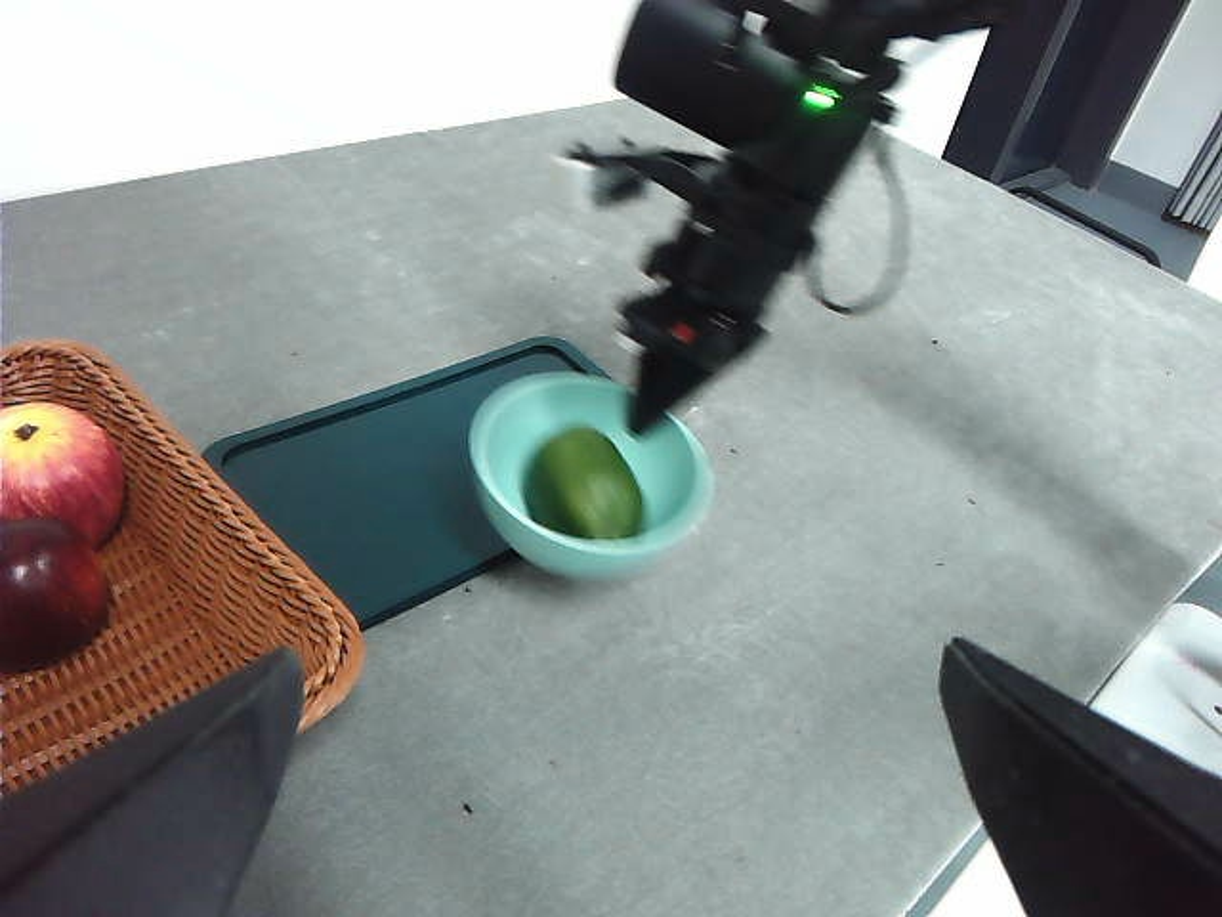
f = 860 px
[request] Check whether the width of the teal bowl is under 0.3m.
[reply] yes
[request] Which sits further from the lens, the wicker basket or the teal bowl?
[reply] teal bowl
